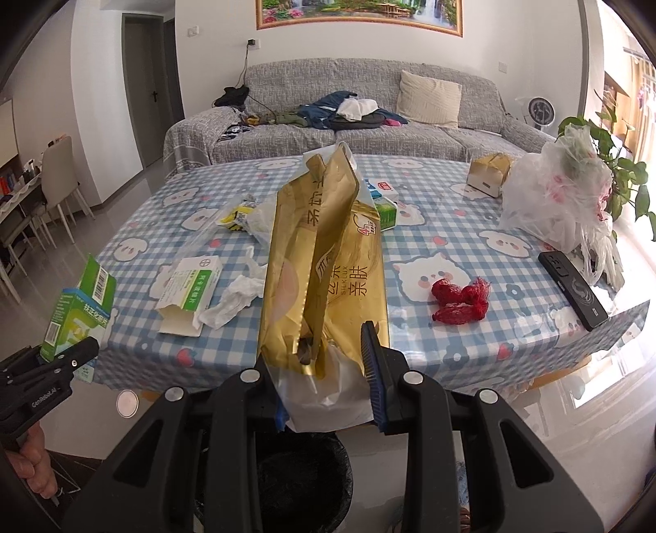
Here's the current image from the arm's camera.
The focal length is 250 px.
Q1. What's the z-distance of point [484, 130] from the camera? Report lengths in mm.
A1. 1423 millimeters

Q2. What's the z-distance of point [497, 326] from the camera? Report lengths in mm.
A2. 242 millimeters

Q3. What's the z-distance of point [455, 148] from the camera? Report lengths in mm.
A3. 1064 millimeters

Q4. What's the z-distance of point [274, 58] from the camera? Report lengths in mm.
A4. 1336 millimeters

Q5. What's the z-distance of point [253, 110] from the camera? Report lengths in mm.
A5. 1404 millimeters

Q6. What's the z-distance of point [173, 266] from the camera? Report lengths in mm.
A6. 325 millimeters

